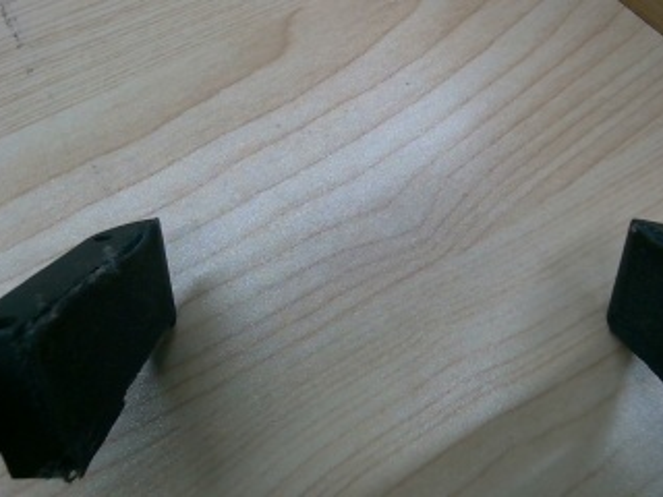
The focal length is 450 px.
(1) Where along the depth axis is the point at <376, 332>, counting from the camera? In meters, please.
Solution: 0.09
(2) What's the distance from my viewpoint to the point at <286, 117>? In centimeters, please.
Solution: 12
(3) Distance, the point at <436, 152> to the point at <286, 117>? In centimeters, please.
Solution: 4
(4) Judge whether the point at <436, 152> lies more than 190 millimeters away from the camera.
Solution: No.
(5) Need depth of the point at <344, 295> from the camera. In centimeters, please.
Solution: 10
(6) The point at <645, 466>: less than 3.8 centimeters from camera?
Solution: No.
